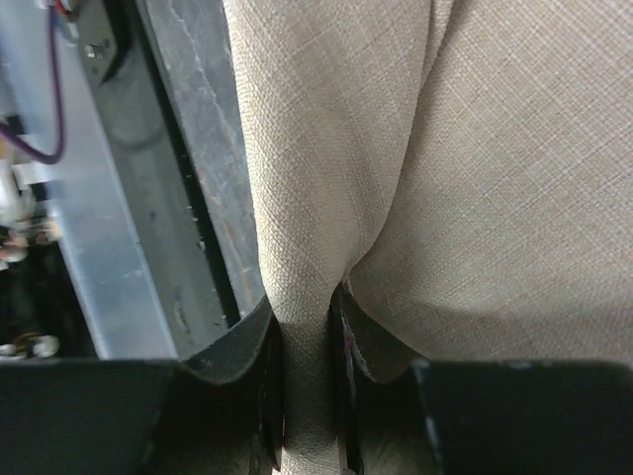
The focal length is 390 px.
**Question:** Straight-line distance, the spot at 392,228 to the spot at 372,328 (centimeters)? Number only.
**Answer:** 4.3

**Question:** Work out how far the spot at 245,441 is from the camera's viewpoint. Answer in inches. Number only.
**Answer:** 2.6

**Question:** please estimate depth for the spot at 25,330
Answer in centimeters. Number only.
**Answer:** 82.8

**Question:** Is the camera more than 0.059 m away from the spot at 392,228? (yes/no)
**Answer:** yes

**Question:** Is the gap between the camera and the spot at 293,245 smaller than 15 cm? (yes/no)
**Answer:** yes

